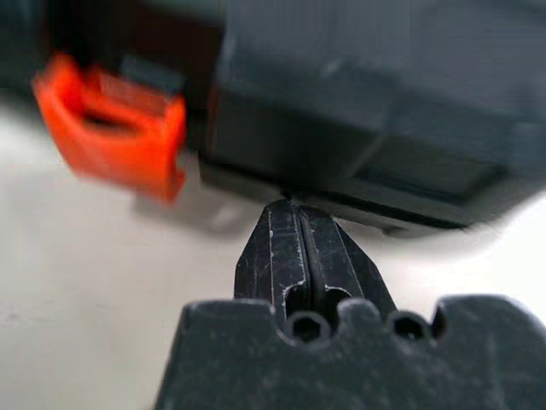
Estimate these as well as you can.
Q1. The point at <146, 100> closer than 40mm to the lens? Yes or no?
A1. No

Q2. Compare the depth of the point at <489, 358> and the point at <241, 177>; which is closer to the camera?
A2. The point at <489, 358>

Q3. Would the point at <421, 172> be more than 34mm from the camera in this shot? Yes or no?
A3. Yes

Q4. Give the depth of the point at <55, 55> relative to the camera.
A4. 72mm

Q5. Depth estimate for the point at <200, 233>, please.
A5. 114mm

Q6. How much distance separates the camera from the point at <256, 84>?
A6. 60mm

